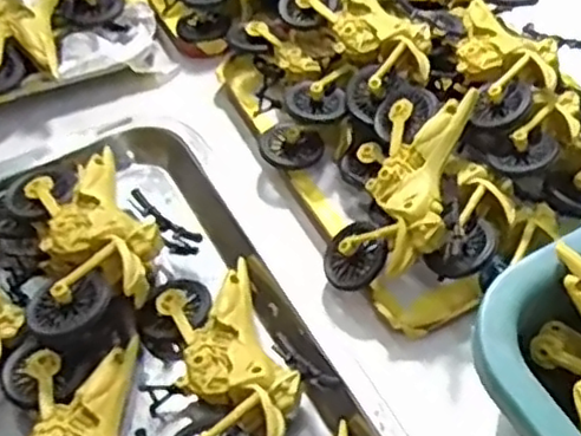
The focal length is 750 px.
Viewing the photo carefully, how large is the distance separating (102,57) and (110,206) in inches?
6.00

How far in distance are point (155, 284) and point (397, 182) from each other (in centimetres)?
13.9

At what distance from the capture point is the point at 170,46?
0.55 metres

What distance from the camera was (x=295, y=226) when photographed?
17.70 inches

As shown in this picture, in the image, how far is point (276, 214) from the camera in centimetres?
45.1

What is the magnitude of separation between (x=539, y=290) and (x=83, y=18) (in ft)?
1.22

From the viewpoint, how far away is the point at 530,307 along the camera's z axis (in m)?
0.28

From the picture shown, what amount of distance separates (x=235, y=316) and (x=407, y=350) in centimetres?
8.9

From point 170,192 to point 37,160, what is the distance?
0.08 metres

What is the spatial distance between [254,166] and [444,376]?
0.586ft

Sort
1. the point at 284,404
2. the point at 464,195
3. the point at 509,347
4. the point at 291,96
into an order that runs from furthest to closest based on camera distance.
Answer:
the point at 291,96 > the point at 464,195 > the point at 284,404 > the point at 509,347

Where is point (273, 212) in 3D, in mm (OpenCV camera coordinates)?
(-8, -4, 451)

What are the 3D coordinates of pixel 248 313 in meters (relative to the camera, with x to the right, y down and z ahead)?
(-0.019, 0.047, 0.387)

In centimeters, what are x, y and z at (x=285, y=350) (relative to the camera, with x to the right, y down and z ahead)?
(-0.1, 6.3, 36.8)

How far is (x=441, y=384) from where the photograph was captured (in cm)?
37.4

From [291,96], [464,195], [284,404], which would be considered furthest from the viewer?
[291,96]

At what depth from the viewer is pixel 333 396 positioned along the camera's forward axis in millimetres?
396

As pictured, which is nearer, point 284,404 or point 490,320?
point 490,320

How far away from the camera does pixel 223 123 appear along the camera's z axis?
50.1cm

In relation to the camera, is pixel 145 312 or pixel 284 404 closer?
pixel 284 404

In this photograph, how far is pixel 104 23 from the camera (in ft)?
1.74

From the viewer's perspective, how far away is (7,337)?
0.39m
